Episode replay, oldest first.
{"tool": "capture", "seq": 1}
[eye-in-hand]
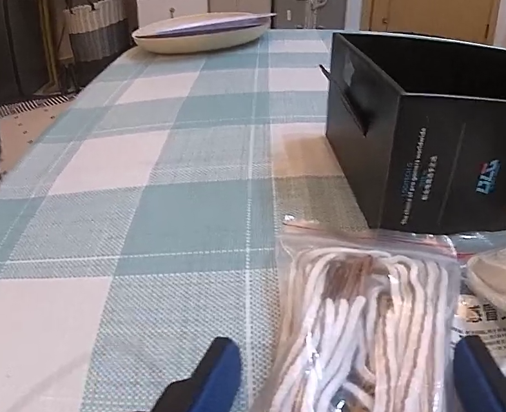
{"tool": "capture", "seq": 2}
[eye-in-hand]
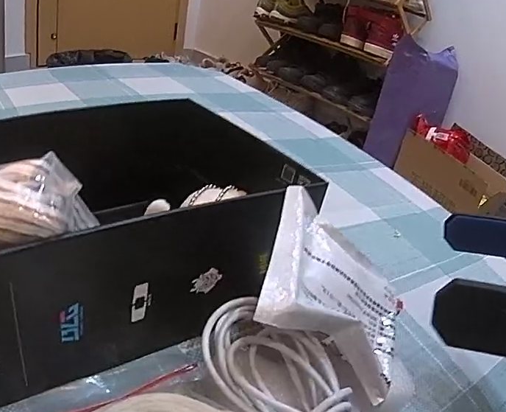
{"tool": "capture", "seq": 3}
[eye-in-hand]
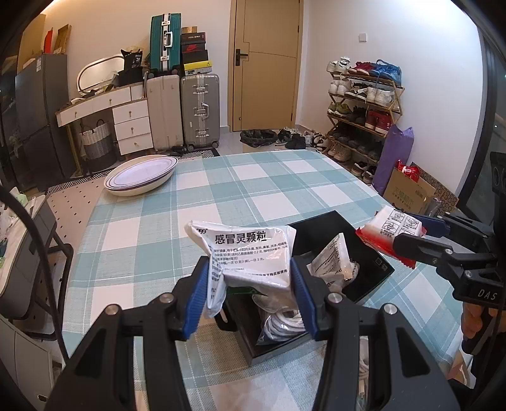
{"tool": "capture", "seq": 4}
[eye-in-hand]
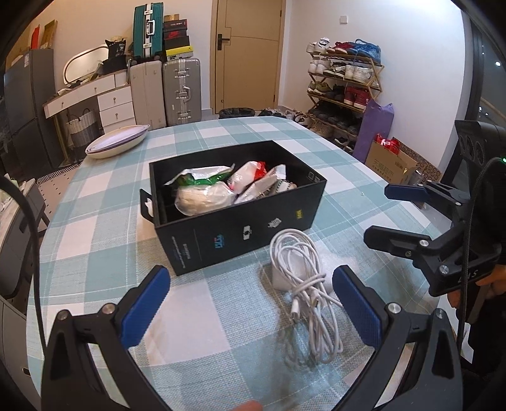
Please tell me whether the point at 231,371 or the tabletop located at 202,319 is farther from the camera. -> the tabletop located at 202,319
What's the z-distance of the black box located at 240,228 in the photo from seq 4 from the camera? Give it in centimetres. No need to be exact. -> 18 cm
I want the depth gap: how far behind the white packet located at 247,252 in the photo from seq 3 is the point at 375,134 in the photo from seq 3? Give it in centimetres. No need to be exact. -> 104 cm
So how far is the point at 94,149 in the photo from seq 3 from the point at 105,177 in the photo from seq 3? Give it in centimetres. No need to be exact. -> 32 cm
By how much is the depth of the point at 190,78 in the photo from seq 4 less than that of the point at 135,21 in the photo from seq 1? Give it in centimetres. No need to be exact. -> 45 cm
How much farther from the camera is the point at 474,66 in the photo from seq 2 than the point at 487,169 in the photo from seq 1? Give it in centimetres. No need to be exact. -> 122 cm
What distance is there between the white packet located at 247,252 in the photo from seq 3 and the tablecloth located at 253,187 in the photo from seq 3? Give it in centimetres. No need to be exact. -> 32 cm
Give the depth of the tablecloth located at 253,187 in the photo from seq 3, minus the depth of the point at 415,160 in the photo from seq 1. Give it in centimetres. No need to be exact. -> 28 cm
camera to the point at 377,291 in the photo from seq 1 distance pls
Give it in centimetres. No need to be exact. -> 12 cm
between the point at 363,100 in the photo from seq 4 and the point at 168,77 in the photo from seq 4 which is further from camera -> the point at 168,77 in the photo from seq 4
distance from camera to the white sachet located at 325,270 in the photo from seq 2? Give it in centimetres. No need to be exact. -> 18 cm
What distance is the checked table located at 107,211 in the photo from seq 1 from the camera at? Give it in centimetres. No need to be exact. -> 21 cm
